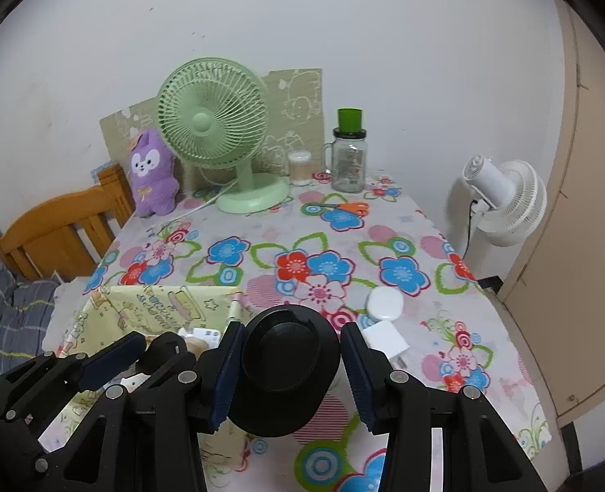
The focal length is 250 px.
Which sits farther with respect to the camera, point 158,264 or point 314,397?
point 158,264

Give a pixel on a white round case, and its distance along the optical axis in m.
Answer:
(385, 304), 0.294 m

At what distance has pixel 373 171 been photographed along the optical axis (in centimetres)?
65.5

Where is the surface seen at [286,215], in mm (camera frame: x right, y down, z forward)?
(-31, -60, 495)

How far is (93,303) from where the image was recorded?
0.699 feet

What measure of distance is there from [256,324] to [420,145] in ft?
2.373

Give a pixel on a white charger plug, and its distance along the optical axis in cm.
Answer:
(385, 338), 24.9 cm

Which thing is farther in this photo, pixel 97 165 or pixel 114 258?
pixel 97 165

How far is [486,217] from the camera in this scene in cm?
60.9

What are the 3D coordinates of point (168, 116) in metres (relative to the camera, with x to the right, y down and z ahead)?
(-0.231, -0.233, 0.356)

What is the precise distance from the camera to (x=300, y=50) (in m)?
0.462

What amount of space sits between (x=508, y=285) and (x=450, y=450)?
147.2 centimetres

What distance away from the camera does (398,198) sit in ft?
1.742

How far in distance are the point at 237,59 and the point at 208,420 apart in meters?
0.641

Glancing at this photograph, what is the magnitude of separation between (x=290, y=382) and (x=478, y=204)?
0.751m

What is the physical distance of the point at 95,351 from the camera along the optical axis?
0.197 meters

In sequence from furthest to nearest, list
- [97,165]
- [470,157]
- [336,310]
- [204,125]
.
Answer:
[470,157]
[97,165]
[204,125]
[336,310]

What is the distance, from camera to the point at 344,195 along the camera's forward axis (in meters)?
0.550

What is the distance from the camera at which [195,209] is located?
0.549 m
